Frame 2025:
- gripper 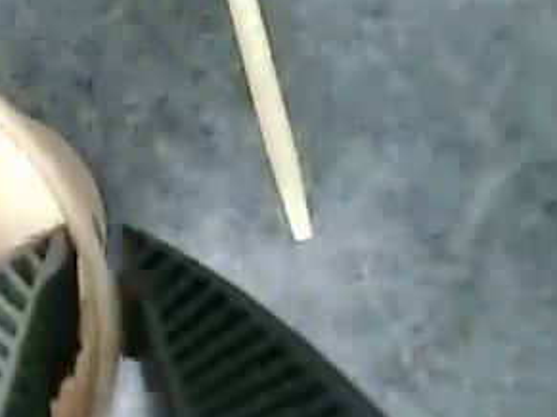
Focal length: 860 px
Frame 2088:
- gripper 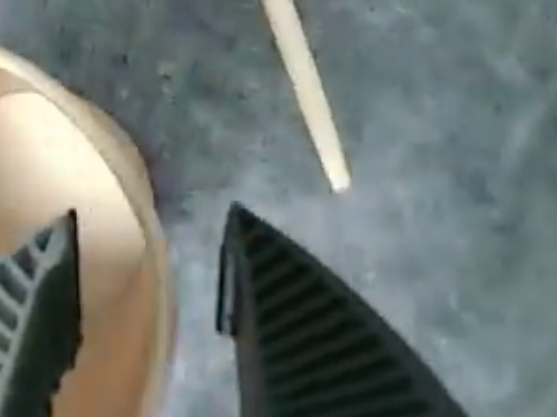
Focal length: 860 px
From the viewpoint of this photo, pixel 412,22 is 185 mm away.
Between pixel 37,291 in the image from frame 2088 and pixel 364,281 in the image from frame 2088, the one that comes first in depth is pixel 37,291 in the image from frame 2088.
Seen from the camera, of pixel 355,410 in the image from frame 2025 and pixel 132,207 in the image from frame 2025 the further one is pixel 132,207 in the image from frame 2025.
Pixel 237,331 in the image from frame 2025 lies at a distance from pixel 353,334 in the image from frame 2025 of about 87 mm.
